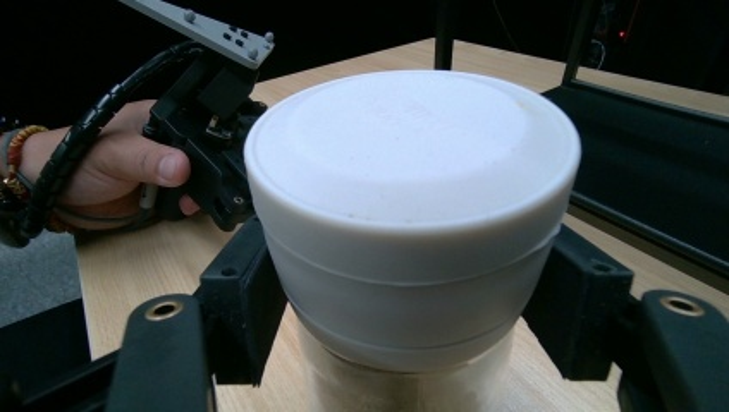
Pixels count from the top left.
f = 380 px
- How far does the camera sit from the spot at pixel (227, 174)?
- roughly 18.4 centimeters
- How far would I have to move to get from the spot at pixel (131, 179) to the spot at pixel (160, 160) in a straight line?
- roughly 2.1 centimeters
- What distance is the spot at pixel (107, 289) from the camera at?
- roughly 19.1 centimeters
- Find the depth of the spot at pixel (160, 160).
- roughly 17.5 centimeters
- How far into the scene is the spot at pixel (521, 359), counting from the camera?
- roughly 15.2 centimeters
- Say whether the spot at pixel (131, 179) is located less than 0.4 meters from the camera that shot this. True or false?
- true
